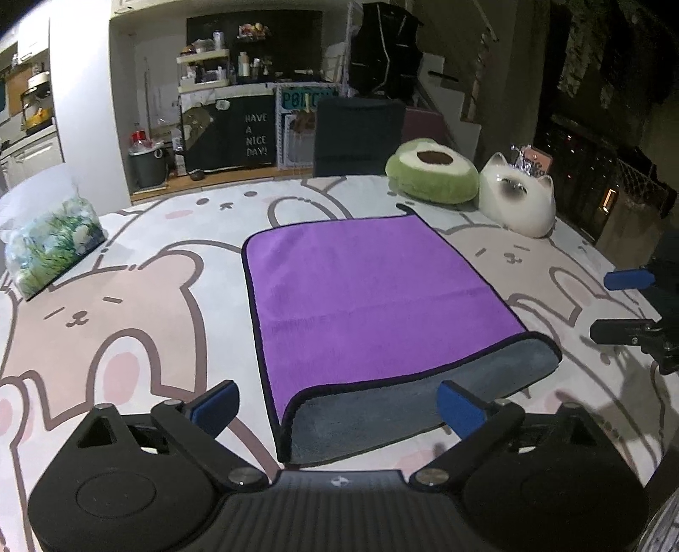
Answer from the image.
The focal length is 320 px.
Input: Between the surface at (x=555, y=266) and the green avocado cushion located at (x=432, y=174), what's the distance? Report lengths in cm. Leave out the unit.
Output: 26.6
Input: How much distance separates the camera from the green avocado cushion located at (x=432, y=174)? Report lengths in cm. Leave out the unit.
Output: 49.5
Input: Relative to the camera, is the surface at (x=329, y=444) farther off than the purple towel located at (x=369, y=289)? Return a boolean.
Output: False
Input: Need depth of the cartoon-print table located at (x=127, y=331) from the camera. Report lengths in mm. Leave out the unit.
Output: 287
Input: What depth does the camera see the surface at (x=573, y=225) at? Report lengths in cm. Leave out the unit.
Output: 217.6
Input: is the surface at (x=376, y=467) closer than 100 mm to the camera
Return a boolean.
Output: False
